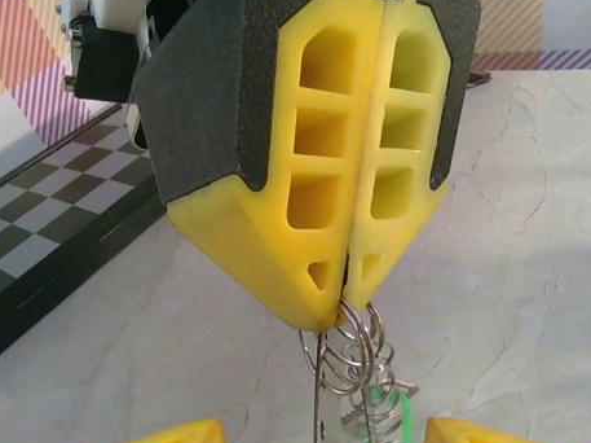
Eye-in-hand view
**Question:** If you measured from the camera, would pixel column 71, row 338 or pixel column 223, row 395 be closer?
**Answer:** pixel column 223, row 395

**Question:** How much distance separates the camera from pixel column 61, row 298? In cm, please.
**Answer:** 41.2

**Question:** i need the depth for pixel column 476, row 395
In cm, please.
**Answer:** 25.8

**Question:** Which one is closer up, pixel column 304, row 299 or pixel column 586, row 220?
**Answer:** pixel column 304, row 299

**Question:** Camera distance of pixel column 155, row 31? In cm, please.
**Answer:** 12.0

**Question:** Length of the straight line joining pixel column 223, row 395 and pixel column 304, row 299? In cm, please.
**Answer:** 22.9

